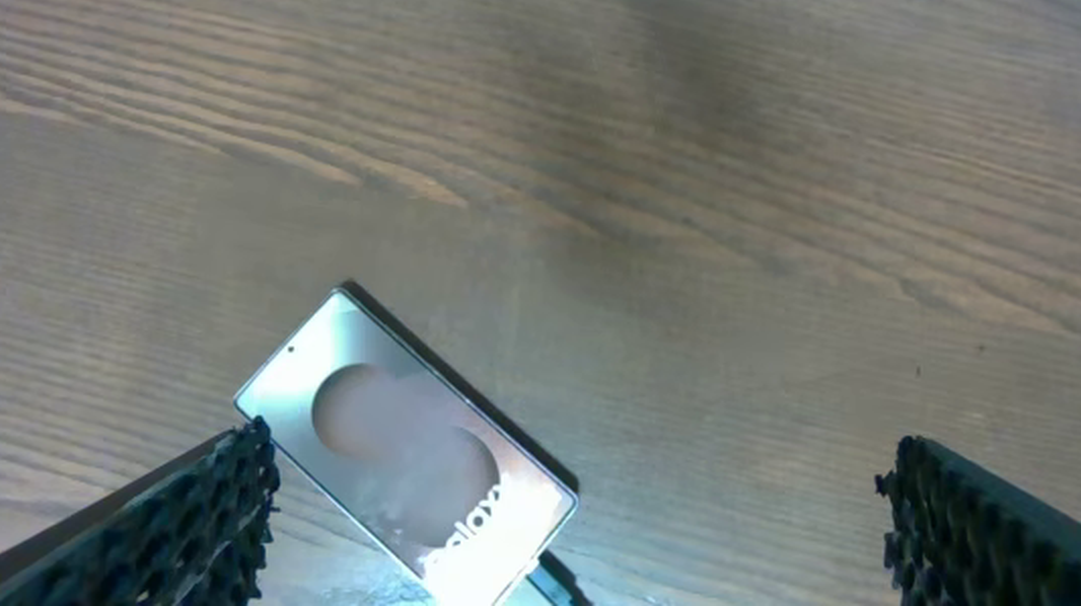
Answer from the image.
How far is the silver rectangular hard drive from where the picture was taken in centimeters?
32.4
